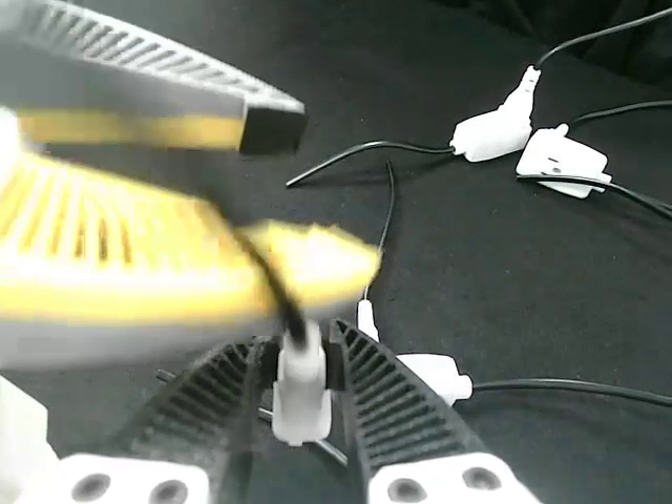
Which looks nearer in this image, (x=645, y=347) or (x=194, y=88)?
(x=194, y=88)

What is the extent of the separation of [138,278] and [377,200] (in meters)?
0.263

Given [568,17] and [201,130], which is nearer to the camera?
[201,130]

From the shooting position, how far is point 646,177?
33.3 cm

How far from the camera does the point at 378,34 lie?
448 millimetres

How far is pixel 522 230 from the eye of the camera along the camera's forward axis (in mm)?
302

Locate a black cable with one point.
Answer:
(285,305)

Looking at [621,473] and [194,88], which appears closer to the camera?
[194,88]

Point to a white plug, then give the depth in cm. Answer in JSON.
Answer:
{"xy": [300, 395], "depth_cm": 11.7}

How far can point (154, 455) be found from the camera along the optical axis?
0.259 feet

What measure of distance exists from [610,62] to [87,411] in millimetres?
474

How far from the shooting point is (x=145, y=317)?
0.226 ft

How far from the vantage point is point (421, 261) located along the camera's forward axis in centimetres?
28.8

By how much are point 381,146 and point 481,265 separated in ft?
0.403

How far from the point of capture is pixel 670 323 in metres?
0.260

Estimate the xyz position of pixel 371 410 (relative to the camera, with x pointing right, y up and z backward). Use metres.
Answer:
(0.008, -0.032, -0.092)

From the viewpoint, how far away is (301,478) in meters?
0.217

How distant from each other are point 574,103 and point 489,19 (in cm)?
13.9

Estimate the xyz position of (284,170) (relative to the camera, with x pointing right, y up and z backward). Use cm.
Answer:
(-3.3, 5.4, -34.3)
